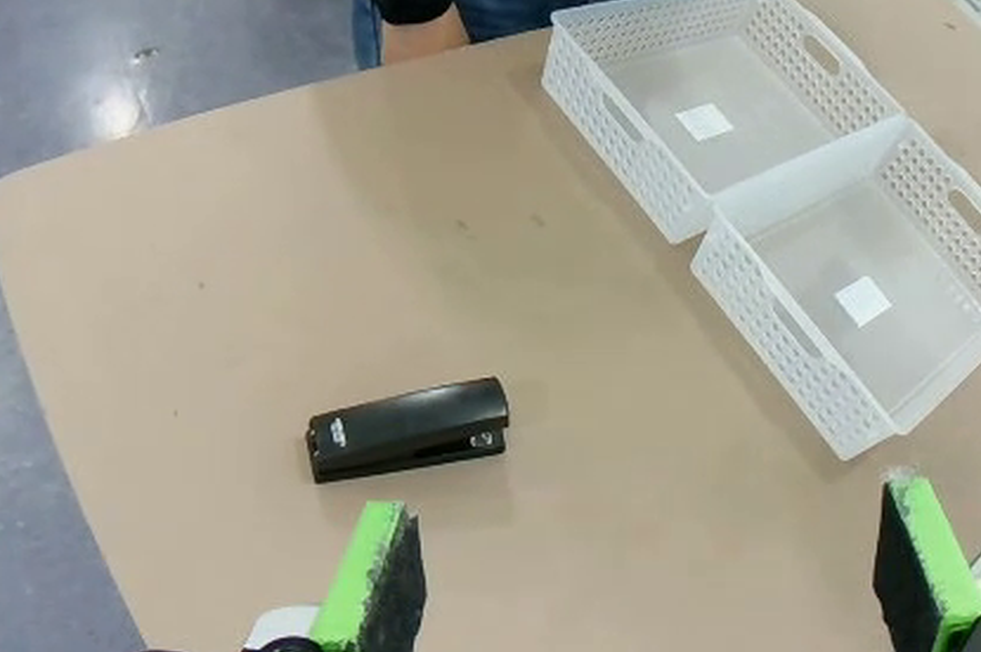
I need the length of the black stapler. (Unit: centimeters) No need to be exact. Reply in plain English. Best guess, 12 cm.
In this picture, how far from the camera is the black stapler in centimeters? No need to be exact. Reply in plain English. 47 cm from the camera.
